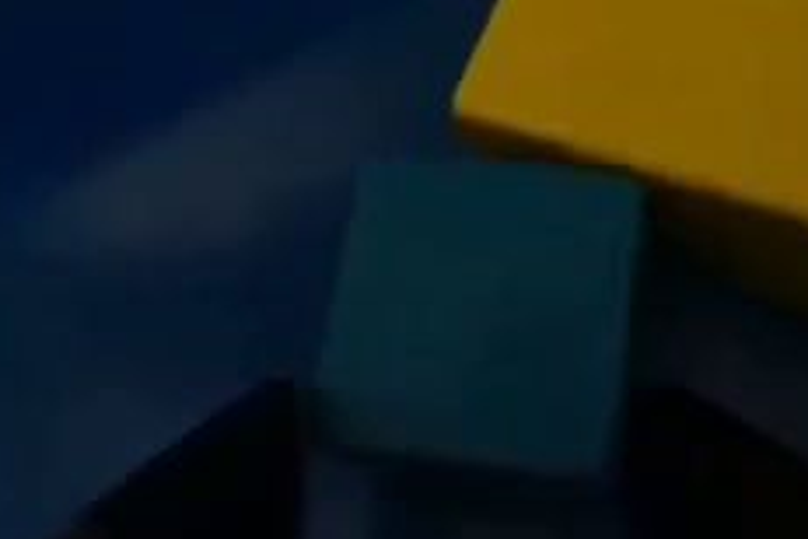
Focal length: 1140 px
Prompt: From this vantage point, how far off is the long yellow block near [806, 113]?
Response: Approximately 3.8 inches.

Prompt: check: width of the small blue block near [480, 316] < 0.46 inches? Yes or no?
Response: No.

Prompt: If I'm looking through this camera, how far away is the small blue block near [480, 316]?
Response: Approximately 4.1 inches.

